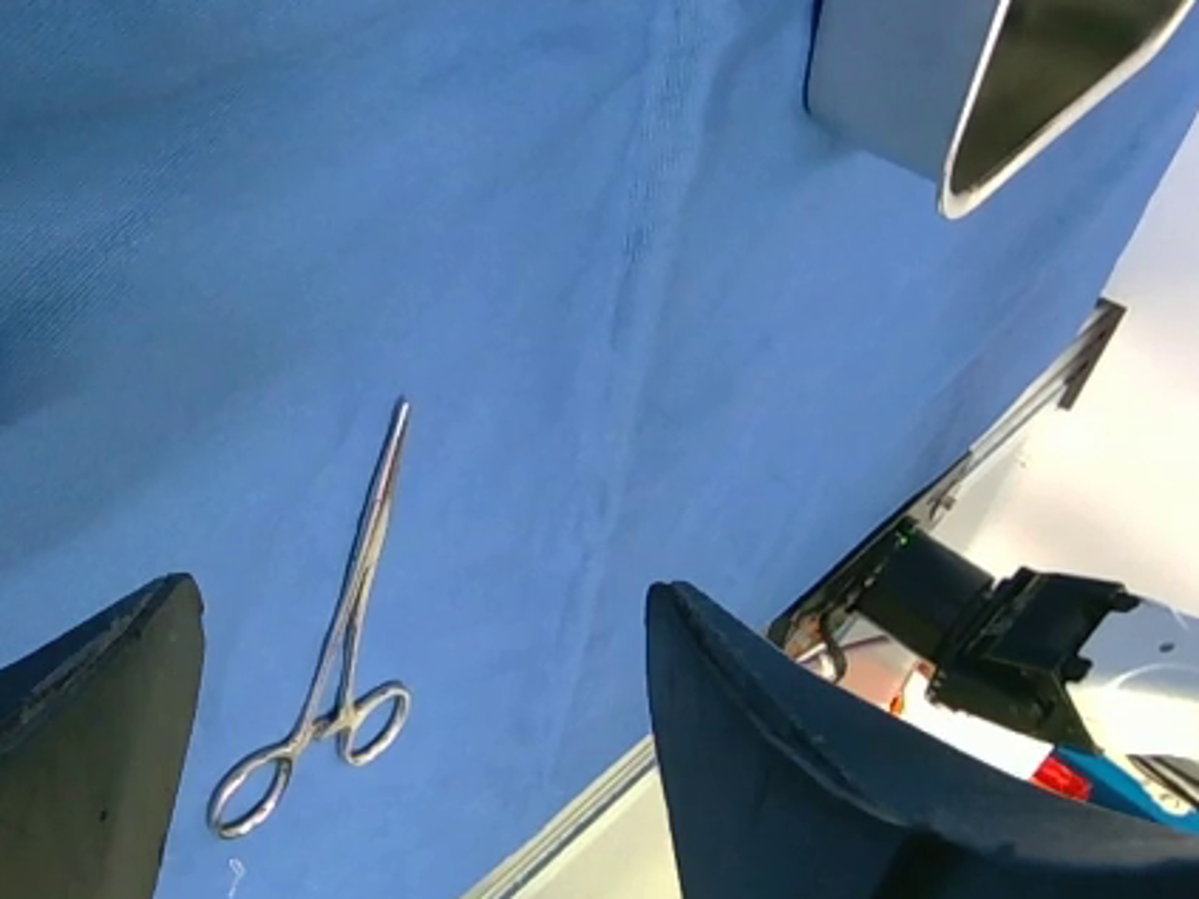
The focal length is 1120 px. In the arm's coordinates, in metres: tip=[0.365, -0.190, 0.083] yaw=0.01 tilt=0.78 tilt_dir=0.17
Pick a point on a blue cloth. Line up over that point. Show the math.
Blue cloth: pixel (52, 146)
Spot straight below the gripper: (163, 377)
Gap right in the image ≈ -0.009 m
Gap up in the image ≈ 0.045 m
Image right, in the arm's axes = (cos(yaw), sin(yaw)) = (cos(0.01), sin(0.01)) = (1.000, 0.010)
Image up, in the arm's axes = (-sin(yaw), cos(yaw)) = (-0.010, 1.000)
Move = gap right × image right + gap up × image up = -0.009 × (1.000, 0.010) + 0.045 × (-0.010, 1.000) = (-0.009, 0.045) m
Target = tip + move = (0.365, -0.190) + (-0.009, 0.045) = (0.356, -0.145) m
Length of the move = √((-0.009)² + 0.045²) = 0.046 m
Already lined up (within 0.02 m)? 0.046 ≥ 0.02, so no
